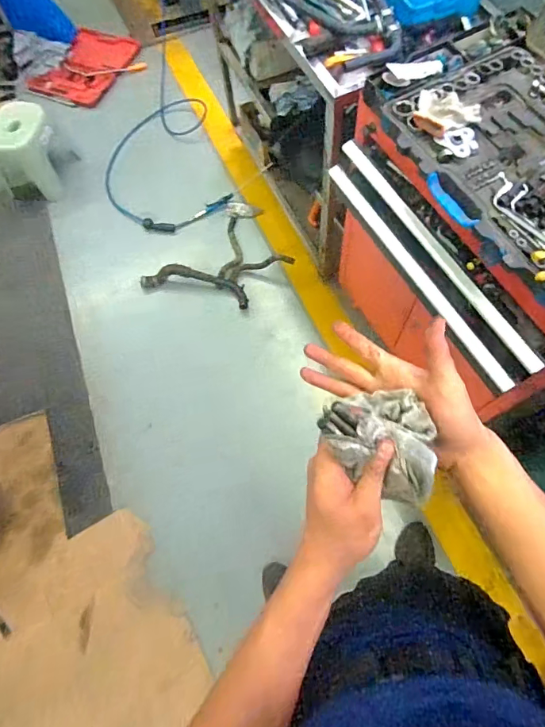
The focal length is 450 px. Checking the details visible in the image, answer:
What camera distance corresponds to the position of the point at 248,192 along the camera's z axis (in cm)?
190.8

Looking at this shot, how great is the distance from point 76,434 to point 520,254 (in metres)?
1.493

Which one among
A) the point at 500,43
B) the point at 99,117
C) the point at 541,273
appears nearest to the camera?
the point at 541,273

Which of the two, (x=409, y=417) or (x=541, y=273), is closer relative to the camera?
(x=409, y=417)

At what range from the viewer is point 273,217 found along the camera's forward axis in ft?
6.407

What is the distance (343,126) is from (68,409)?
1.321 meters

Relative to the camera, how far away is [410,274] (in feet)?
2.932

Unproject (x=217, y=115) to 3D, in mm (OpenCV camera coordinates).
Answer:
(-268, -1230, 2107)

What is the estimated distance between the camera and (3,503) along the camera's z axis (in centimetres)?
156.0

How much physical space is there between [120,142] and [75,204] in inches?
16.20

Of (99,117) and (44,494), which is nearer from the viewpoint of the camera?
(44,494)

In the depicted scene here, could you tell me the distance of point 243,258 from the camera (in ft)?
6.006

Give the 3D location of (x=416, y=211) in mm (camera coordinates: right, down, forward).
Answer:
(301, -319, 887)

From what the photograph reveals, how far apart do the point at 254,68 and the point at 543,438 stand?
1439 mm

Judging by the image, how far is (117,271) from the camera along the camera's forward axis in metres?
1.836

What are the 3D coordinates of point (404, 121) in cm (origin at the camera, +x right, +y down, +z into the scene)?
(25.0, -45.8, 78.7)

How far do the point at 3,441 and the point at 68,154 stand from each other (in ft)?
4.134

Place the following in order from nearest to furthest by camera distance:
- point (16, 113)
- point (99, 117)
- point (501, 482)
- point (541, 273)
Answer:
point (501, 482)
point (541, 273)
point (16, 113)
point (99, 117)

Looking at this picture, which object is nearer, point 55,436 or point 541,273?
point 541,273

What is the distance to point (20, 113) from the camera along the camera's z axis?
6.208 ft

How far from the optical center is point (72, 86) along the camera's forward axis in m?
2.216

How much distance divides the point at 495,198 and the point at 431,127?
0.176 metres

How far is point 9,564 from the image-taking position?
4.840 ft
